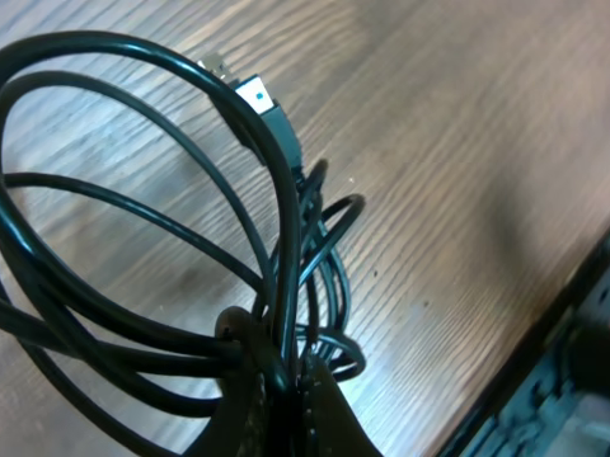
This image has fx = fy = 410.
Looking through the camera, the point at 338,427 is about six centimetres away.
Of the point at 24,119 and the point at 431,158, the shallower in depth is the point at 24,119.
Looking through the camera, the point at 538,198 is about thirty-eight centimetres away.
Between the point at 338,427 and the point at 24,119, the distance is twenty-four centimetres.
